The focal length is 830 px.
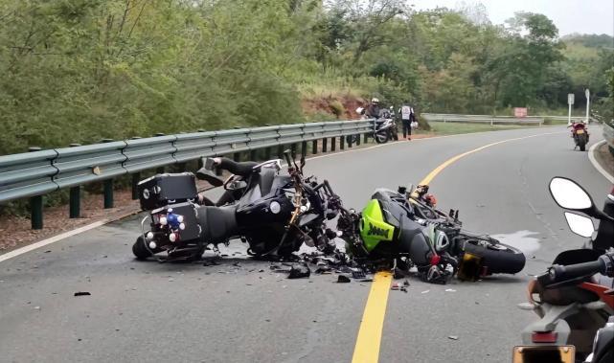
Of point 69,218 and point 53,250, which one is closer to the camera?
point 53,250

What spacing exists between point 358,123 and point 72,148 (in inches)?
763

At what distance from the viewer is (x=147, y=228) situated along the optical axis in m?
10.1

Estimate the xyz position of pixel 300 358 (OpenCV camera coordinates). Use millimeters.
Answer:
(-44, 1152, 5371)

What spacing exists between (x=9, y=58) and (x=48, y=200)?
7.45 feet

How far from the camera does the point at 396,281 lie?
7.70 meters

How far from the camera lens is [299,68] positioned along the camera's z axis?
33.2 m

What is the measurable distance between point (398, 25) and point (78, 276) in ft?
169

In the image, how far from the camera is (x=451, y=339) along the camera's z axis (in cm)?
581

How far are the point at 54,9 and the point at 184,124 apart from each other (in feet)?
19.0

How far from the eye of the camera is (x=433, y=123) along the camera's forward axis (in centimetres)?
6156

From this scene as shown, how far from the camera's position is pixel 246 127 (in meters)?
21.5

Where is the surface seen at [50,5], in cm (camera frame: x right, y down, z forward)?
(-390, -268, 1256)

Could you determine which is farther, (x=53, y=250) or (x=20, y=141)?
(x=20, y=141)

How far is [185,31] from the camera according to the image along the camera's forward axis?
21828 millimetres

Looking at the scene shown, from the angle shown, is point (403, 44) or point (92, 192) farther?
point (403, 44)

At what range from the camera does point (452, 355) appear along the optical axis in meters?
5.43

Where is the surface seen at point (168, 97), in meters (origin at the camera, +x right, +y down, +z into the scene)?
(-2.96, -1.79, 17.58)

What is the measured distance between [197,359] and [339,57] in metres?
45.6

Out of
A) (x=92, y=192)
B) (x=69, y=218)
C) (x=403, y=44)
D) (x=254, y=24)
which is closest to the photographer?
(x=69, y=218)

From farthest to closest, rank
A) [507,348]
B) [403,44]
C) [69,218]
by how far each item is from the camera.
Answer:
1. [403,44]
2. [69,218]
3. [507,348]

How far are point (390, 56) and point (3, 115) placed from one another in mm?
42721

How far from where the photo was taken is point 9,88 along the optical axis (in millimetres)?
11711
